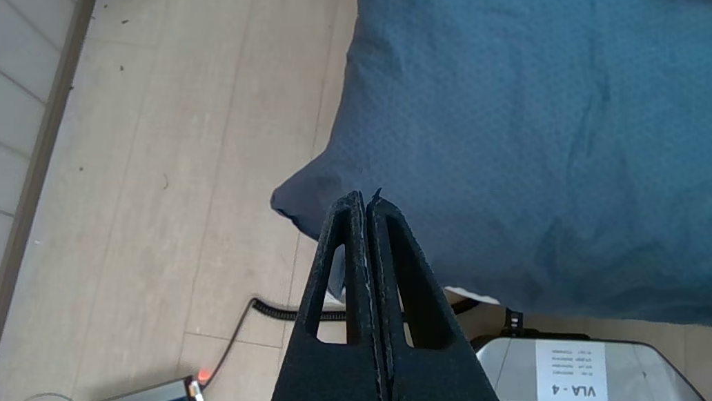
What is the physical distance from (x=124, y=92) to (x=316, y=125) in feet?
1.70

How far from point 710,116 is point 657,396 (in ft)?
1.70

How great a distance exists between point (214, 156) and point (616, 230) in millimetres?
876

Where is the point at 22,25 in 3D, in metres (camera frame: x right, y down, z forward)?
(-0.772, -0.405, 0.989)

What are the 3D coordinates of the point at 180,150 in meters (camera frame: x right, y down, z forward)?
(-0.430, -0.122, 1.065)

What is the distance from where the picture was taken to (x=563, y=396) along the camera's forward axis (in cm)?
70.0

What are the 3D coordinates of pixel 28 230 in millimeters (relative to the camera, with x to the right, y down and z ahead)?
(-821, 73, 1049)

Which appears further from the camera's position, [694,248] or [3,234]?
[3,234]

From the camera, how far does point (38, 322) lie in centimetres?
95.2

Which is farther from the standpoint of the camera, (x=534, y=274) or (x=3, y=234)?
(x=3, y=234)

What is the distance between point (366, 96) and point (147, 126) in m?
0.87

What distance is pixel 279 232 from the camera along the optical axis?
38.69 inches

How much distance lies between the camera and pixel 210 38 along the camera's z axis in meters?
1.15

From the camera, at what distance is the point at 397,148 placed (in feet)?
1.29

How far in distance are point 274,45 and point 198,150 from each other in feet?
1.08

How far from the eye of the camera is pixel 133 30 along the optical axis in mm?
1178

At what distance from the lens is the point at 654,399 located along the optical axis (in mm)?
684

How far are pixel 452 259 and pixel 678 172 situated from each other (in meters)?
0.19

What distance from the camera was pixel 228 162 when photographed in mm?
1046

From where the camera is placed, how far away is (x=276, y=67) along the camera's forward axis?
3.650ft

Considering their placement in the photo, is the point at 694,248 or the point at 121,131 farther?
the point at 121,131
